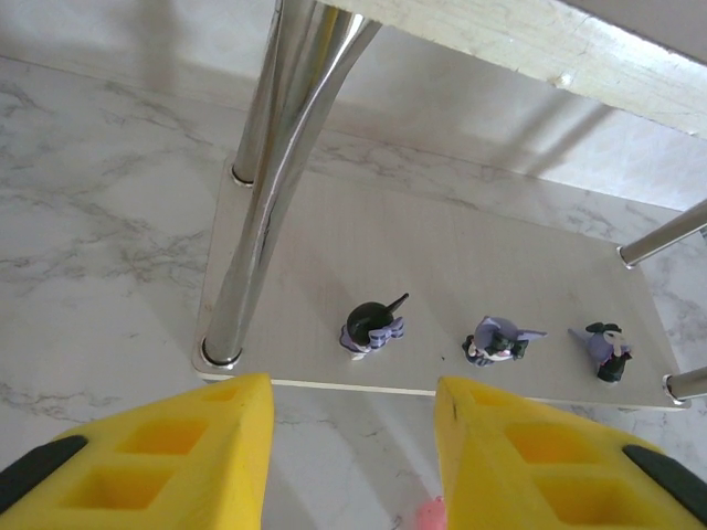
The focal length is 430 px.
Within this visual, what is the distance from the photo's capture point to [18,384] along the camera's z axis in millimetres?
308

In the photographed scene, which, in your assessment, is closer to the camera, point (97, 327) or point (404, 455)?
point (97, 327)

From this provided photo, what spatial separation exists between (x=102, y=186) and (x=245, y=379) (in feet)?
1.281

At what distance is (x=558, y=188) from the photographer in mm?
657

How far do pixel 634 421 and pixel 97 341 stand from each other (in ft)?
1.859

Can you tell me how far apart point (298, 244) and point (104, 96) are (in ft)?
0.905

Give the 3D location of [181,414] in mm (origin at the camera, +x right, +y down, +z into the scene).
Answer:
(-28, 25, 71)

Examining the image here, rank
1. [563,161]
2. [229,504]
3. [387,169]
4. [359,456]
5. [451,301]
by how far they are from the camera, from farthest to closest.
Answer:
[563,161] > [387,169] > [451,301] > [359,456] > [229,504]

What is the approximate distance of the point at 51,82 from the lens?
43.2 centimetres

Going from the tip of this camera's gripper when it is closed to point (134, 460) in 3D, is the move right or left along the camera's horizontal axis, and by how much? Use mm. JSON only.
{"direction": "left", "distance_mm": 31}

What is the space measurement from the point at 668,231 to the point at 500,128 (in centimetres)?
22.6

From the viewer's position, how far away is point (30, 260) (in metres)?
0.349

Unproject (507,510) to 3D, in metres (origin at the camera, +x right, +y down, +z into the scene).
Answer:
(0.019, 0.031, 0.053)

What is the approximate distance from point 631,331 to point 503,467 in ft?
1.644

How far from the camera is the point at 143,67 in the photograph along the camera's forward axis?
447mm

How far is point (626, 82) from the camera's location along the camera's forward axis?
9.2 centimetres

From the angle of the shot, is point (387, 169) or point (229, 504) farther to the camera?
point (387, 169)

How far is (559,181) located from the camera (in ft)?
2.172

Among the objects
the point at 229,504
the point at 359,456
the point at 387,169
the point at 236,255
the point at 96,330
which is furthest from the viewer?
the point at 387,169

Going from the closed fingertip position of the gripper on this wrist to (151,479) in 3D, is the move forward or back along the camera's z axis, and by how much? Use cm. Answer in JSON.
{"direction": "back", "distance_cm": 3.7}

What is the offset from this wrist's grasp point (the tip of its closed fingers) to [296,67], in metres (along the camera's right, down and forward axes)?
(-0.014, -0.074, 0.003)

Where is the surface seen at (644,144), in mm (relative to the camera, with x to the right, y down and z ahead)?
(408, -166, 596)

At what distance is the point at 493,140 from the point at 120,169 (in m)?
0.448

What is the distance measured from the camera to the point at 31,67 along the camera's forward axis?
43.2 cm

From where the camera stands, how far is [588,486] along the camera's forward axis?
0.187 feet

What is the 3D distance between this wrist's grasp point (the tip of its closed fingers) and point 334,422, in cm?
30.2

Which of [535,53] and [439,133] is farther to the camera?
[439,133]
